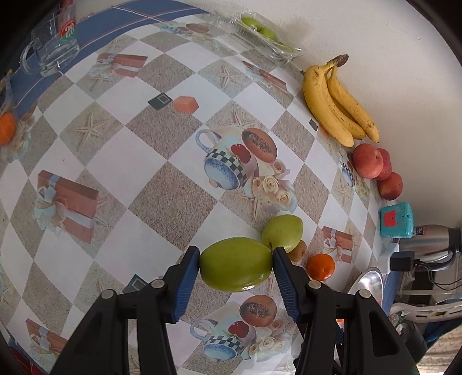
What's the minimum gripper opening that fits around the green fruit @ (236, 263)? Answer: 4.7 cm, roughly.
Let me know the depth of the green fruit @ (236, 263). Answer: I'd say 10.2 cm.
